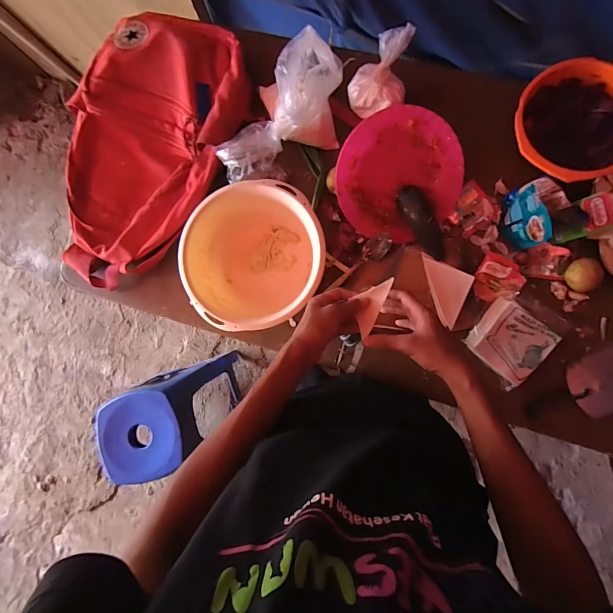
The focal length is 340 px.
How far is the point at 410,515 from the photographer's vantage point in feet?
0.83

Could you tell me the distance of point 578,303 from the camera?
590 mm

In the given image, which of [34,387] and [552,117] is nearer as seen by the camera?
[552,117]

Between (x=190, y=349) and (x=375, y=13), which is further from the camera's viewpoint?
(x=190, y=349)

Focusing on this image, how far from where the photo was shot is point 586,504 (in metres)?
1.30

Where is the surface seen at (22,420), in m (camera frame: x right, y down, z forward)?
(-1.286, 0.515, 1.544)

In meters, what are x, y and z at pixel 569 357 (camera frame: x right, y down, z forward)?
(0.455, 0.089, 0.590)

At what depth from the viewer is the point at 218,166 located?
634mm

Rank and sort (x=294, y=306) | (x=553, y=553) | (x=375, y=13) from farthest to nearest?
(x=375, y=13) → (x=294, y=306) → (x=553, y=553)

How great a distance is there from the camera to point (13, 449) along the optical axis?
153.8cm

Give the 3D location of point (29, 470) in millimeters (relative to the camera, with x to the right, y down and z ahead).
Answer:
(-1213, 721, 1494)

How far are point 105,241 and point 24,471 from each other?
1.46m

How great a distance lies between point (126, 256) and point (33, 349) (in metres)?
1.33

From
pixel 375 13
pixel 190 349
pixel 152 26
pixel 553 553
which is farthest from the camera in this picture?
pixel 190 349

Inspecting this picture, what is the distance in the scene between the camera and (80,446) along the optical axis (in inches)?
58.54

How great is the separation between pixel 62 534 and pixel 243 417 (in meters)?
1.71

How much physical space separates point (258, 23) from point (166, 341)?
1182 millimetres

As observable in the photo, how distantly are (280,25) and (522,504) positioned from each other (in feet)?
3.83

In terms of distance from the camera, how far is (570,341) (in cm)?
59.0

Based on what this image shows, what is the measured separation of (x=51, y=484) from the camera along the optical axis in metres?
1.48

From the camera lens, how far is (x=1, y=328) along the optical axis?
158.2 cm

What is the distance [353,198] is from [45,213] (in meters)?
1.72

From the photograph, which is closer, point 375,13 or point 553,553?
point 553,553
